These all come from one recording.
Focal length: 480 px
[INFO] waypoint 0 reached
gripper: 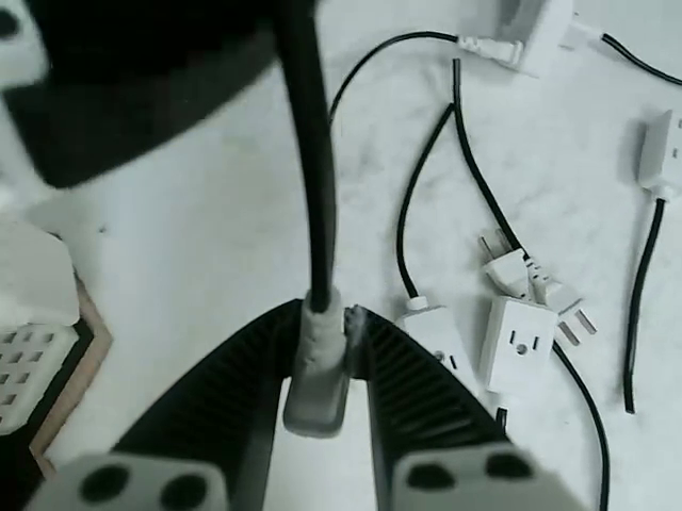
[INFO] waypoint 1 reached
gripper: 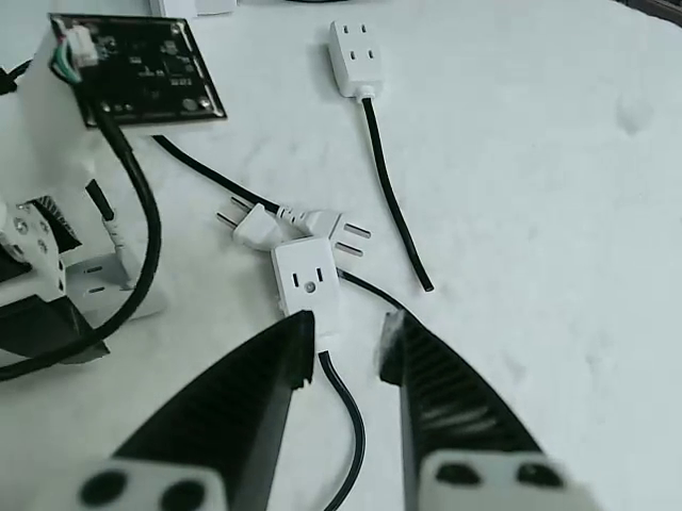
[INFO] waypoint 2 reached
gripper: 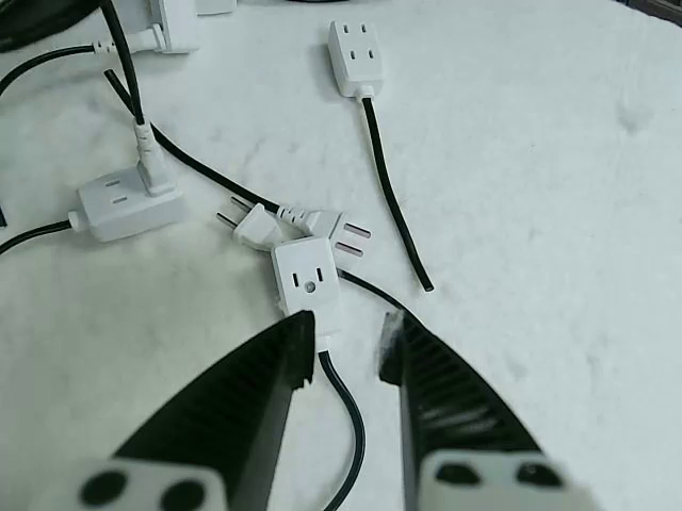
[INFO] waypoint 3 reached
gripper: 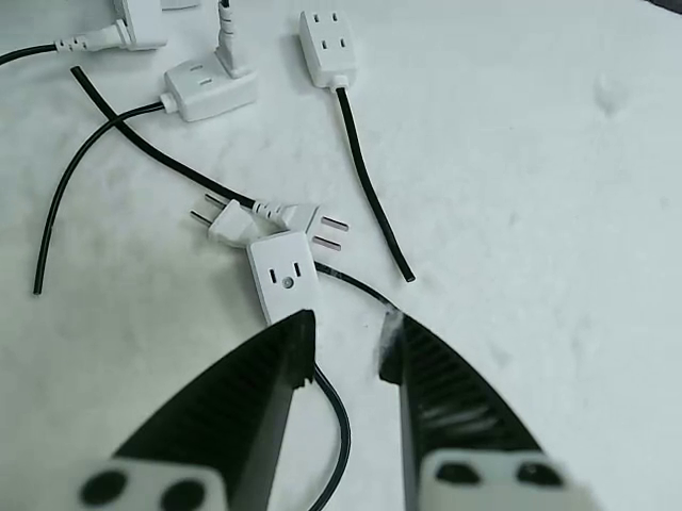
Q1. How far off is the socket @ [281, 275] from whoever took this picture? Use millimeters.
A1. 231

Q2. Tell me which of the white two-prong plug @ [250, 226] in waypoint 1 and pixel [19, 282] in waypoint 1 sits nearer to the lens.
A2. pixel [19, 282] in waypoint 1

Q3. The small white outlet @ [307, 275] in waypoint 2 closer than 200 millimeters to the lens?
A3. No

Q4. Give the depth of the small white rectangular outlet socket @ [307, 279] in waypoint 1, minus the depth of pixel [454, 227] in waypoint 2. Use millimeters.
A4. -51

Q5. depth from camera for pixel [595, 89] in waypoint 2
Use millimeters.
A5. 344

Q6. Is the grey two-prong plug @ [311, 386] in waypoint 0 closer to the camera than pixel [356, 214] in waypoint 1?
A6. Yes

